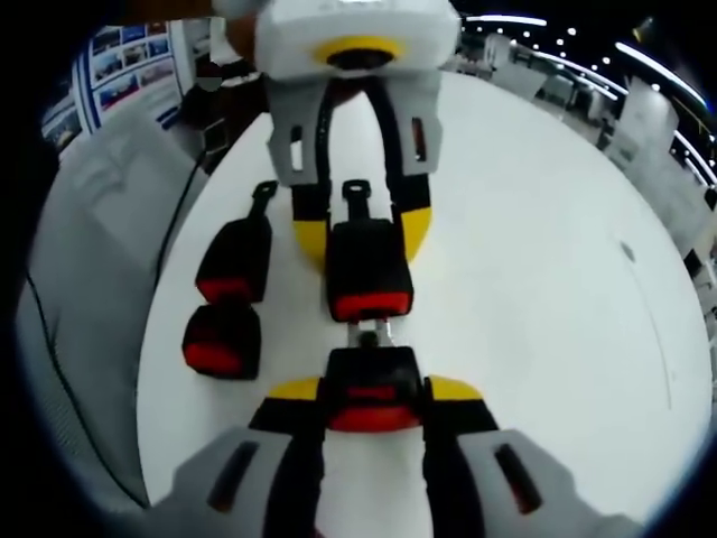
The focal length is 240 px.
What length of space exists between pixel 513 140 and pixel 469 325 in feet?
1.388

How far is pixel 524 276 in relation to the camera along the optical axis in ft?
0.568

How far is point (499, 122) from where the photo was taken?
411mm

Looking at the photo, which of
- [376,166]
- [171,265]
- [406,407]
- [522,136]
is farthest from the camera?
[522,136]

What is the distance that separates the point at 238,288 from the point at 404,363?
0.379 ft

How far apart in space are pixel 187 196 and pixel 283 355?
0.261 meters

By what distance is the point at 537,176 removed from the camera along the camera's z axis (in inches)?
10.74

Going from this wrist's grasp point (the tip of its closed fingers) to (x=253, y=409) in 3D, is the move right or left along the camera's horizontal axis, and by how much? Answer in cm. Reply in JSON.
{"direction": "left", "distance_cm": 7.5}

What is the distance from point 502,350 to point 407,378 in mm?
79

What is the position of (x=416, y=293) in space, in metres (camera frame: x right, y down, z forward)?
(0.037, 0.014, 0.166)

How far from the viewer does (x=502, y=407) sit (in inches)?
4.61

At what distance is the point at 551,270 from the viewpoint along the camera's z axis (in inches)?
6.94

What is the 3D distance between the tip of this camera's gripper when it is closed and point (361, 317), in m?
0.039

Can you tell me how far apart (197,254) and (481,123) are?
21.41 inches

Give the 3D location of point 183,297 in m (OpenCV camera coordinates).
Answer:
(-0.162, 0.022, 0.165)

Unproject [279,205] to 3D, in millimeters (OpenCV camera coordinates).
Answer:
(-87, -69, 223)

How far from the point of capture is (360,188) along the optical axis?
8.85 inches

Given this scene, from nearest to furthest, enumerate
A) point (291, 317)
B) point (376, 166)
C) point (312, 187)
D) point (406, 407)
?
point (406, 407), point (312, 187), point (291, 317), point (376, 166)

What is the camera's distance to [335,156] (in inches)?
10.93

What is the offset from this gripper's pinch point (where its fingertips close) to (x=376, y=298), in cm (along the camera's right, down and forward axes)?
(0.3, -4.7, 0.8)

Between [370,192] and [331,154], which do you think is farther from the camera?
[331,154]

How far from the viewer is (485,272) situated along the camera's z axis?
0.576ft

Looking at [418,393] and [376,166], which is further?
[376,166]

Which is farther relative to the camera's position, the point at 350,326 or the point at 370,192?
the point at 370,192

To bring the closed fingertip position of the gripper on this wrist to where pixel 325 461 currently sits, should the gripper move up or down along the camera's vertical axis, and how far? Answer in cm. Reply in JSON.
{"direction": "down", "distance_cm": 4.8}

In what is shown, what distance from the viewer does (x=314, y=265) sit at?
181 mm
